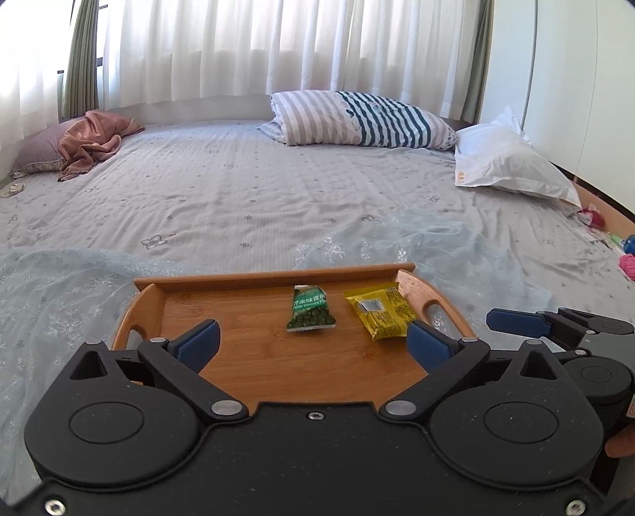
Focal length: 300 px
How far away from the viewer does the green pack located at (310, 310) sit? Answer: About 31.2 centimeters.
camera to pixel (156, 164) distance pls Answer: About 79.0 centimeters.
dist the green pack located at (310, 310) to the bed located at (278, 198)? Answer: About 36.5 centimeters.
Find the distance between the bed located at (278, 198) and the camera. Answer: About 62.4 centimeters.
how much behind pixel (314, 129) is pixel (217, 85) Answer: About 25.4 centimeters.
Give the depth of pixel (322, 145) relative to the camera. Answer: About 111.4 centimeters.
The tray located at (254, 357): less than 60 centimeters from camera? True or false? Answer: True.
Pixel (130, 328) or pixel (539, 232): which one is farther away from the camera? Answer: Pixel (539, 232).
